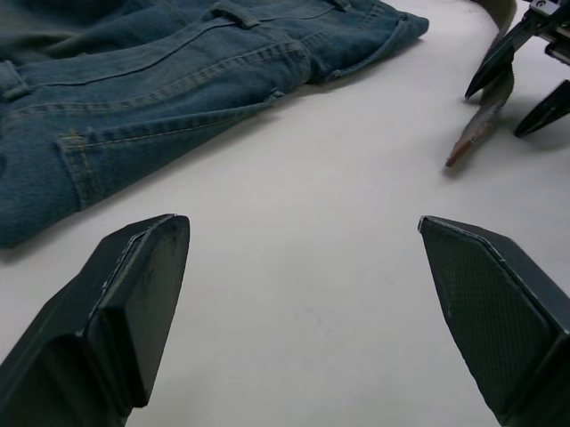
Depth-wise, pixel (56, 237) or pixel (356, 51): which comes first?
Pretty sure it's pixel (56, 237).
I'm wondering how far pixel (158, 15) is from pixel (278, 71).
Estimated: 12.5 cm.
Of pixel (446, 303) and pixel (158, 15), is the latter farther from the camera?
yep
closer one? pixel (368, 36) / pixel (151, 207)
That's pixel (151, 207).
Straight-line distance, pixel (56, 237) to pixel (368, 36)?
Estimated: 31.2 cm.
